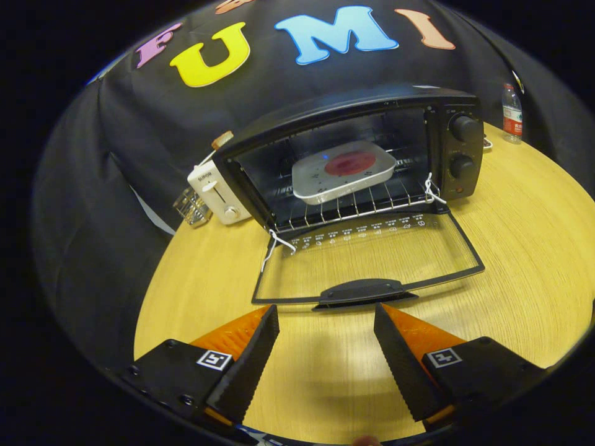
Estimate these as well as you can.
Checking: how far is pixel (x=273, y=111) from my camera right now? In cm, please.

55.7 cm

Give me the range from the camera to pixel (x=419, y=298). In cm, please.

17.1 cm

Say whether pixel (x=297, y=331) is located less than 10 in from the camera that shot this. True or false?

true

